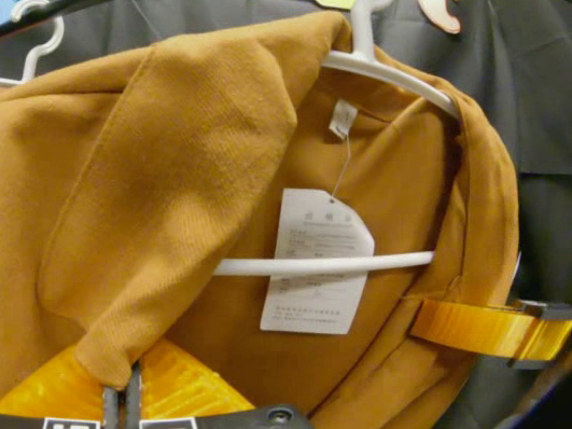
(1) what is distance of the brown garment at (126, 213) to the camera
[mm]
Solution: 93 mm
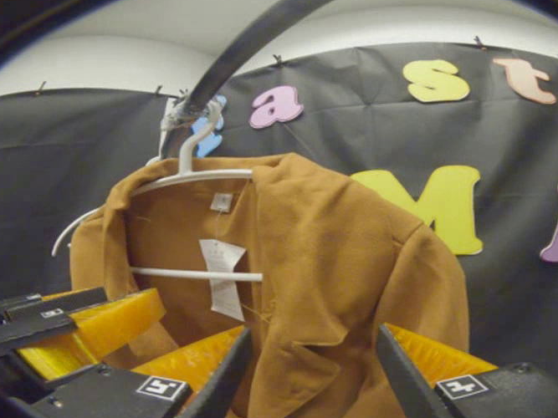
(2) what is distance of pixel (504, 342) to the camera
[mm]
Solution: 406 mm
